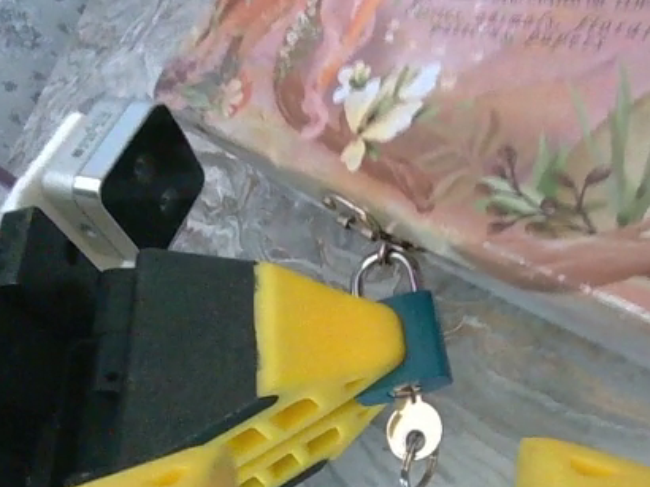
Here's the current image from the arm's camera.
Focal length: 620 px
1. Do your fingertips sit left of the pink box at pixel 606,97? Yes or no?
Yes
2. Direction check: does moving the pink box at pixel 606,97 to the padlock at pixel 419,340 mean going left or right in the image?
left
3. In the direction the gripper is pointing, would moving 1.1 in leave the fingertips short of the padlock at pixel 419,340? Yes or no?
Yes
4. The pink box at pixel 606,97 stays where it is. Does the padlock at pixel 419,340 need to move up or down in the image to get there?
up
